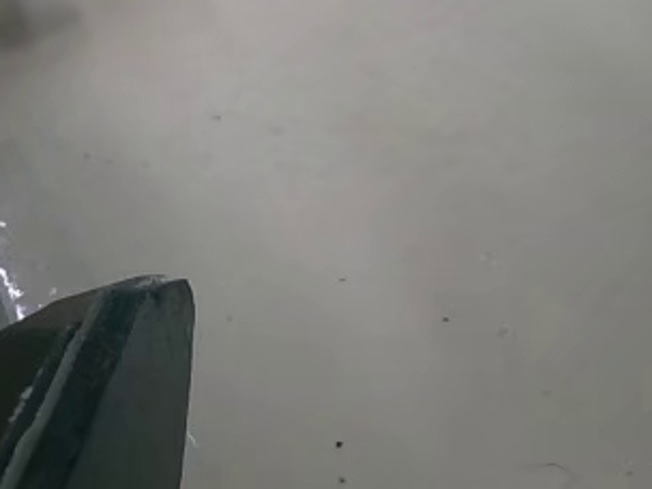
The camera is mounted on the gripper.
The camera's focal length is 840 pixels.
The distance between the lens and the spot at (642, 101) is 8.4 in.
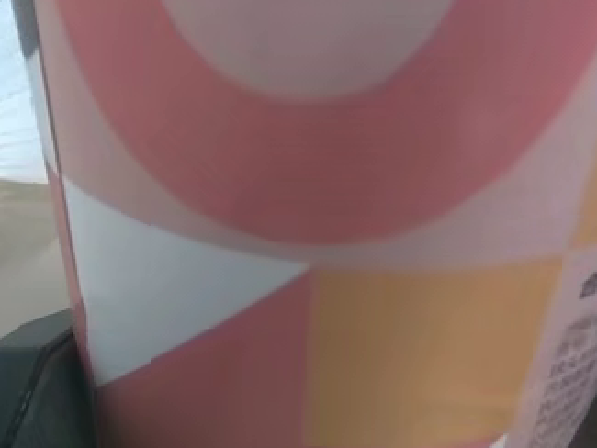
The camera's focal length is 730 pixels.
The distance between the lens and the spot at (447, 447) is 2.4 in.
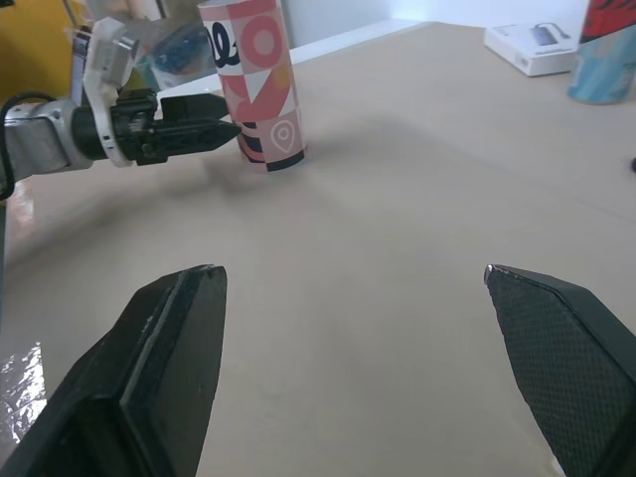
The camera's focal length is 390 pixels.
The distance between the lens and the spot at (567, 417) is 2.7 in.
